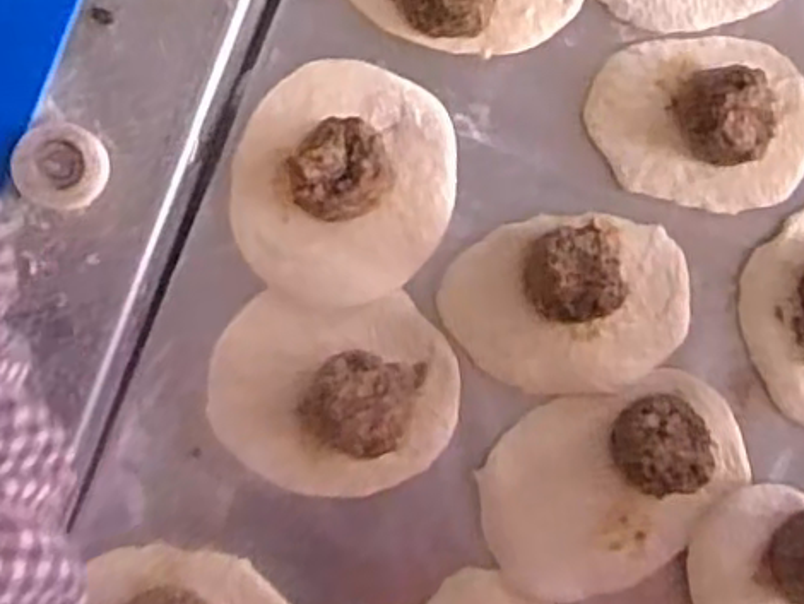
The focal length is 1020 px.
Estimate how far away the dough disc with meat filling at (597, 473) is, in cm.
43.0
